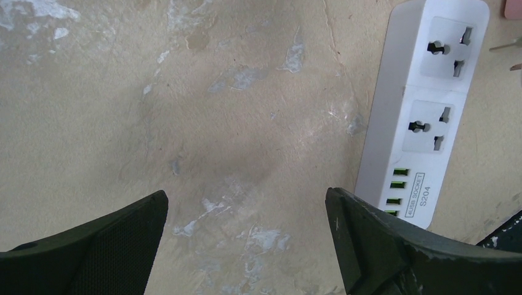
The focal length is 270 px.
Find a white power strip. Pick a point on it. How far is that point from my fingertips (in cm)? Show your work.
Where the fingertips would meet: pixel (250, 193), depth ~ 14.8 cm
White power strip: pixel (436, 33), depth ~ 15.8 cm
Ahead = object depth - fingertip depth = 15.8 - 14.8 = 1.0 cm
Right of the fingertips ~ 11.1 cm
Down from the fingertips ~ -9.5 cm
Distance = sqrt(ahead**2 + right**2 + down**2) = sqrt(1.0**2 + 11.1**2 + (-9.5)**2) = 14.6 cm
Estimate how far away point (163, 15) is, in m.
0.15
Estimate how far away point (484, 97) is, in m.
0.21
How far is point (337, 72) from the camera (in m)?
0.18
